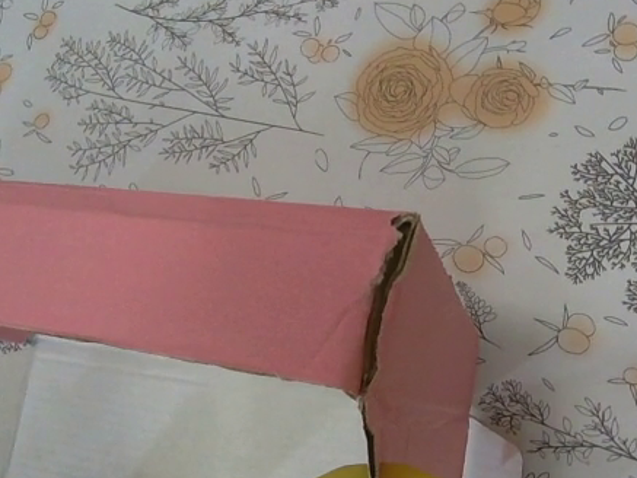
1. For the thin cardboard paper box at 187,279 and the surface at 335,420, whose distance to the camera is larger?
The surface at 335,420 sits farther back.
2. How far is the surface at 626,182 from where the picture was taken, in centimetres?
About 20.1 centimetres.
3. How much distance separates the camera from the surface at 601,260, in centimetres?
19.7 centimetres.
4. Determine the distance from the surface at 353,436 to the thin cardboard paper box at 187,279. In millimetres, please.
Looks like 142 millimetres.
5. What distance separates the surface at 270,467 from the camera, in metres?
Looks like 0.215 metres.
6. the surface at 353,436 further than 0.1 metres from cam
Yes.
